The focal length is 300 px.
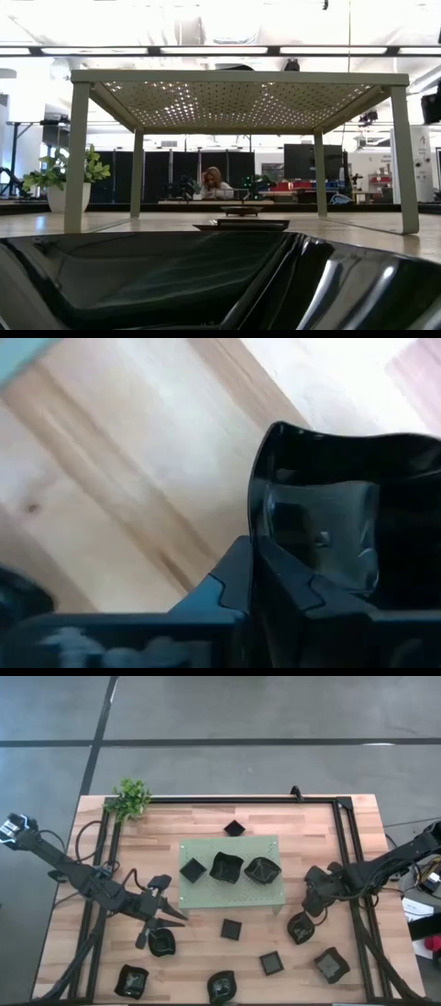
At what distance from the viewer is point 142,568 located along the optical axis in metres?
0.140

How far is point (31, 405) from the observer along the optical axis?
135 millimetres

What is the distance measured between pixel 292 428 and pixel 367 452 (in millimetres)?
34

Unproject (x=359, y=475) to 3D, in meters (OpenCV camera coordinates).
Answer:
(0.062, -0.013, 0.132)

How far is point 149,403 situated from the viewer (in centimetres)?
13.6

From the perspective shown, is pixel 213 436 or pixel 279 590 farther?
pixel 213 436

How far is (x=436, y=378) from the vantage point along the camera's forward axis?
0.135 meters

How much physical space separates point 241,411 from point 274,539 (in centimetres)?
6.0

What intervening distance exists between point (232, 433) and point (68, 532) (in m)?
0.087

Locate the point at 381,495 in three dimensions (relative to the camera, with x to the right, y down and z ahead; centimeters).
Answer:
(7.2, -0.4, 13.2)

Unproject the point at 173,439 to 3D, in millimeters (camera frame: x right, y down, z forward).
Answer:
(-21, -29, 137)

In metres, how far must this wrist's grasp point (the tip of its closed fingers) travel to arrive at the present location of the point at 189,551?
0.042

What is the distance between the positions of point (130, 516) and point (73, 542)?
0.029 meters

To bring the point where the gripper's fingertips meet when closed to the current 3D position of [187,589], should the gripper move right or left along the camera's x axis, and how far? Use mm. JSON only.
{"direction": "left", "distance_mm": 29}

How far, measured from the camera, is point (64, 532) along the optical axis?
0.139 m

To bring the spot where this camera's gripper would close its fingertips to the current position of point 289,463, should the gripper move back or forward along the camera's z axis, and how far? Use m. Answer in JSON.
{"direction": "forward", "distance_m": 0.023}

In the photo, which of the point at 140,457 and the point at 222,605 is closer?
the point at 222,605

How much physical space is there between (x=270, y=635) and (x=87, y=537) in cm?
9.5

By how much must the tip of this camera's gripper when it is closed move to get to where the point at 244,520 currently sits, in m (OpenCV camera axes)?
(-0.003, -0.010, 0.030)

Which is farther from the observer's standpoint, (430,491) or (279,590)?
(430,491)

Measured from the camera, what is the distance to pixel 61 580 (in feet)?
0.459

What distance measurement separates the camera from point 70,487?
0.451 feet

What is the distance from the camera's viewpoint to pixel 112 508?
0.138m

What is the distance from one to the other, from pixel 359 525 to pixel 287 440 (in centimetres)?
5.1

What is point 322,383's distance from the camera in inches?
5.33
